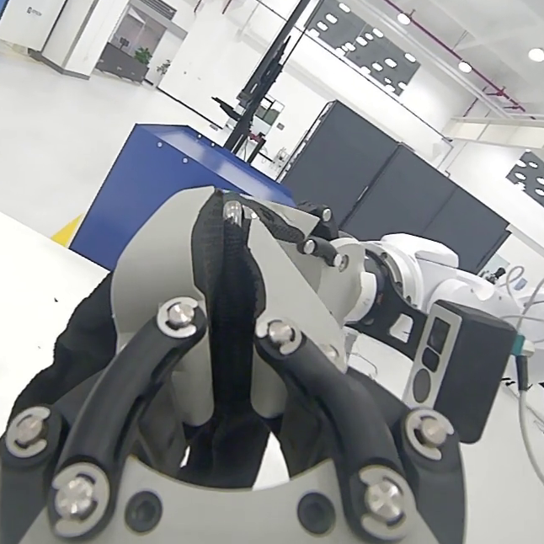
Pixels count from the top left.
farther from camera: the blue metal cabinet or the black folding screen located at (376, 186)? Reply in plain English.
That's the black folding screen.
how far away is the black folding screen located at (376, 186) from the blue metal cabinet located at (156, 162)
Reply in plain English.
Just about 150.5 in.
